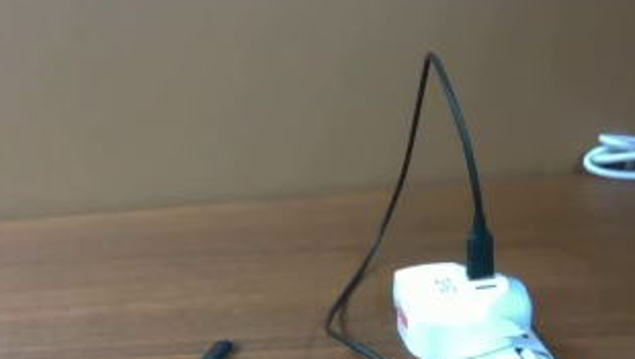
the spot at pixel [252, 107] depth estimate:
23.6 inches.
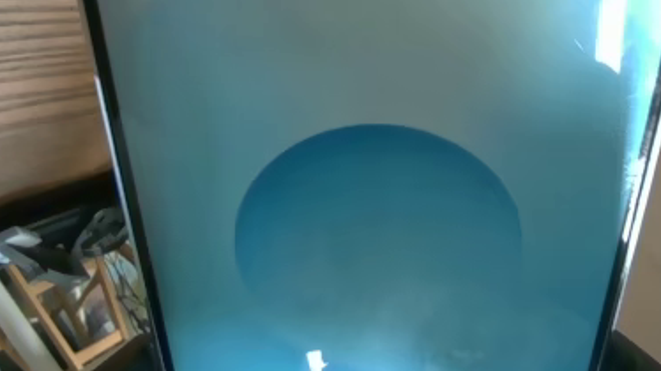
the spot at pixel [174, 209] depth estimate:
3.4 inches.
